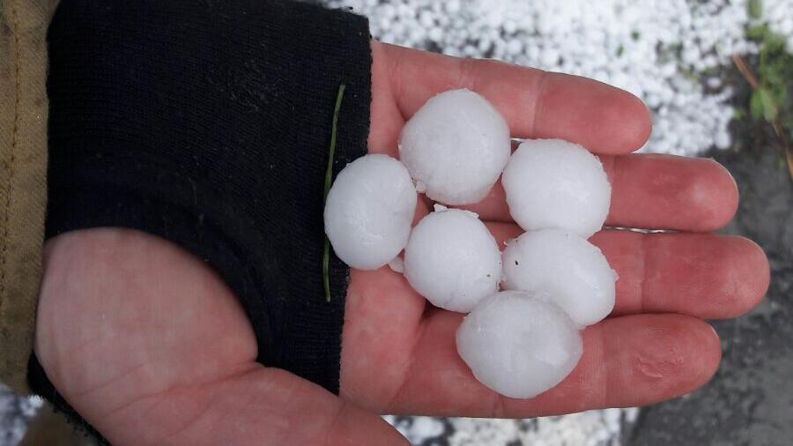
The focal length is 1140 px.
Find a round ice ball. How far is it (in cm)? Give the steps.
Position in the image: (519, 344)
Edge pixels: (457, 332), (580, 354)
Apparent span = √((580 − 457)² + (354 − 332)²) = 125 px
Actual span ≈ 2.8 cm
Depth = focal length × actual span / apparent span = 1140 × 2.8 / 125 = 25.5 cm
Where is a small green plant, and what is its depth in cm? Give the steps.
Position in the image: (328, 189)
Edge pixels: (326, 299), (338, 85)
Apparent span = √((338 − 326)² + (299 − 85)²) = 214 px
Actual span ≈ 5.0 cm
Depth = focal length × actual span / apparent span = 1140 × 5.0 / 214 = 26.6 cm
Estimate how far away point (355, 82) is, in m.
0.28
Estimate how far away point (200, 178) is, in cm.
24.8
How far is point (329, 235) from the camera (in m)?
0.27
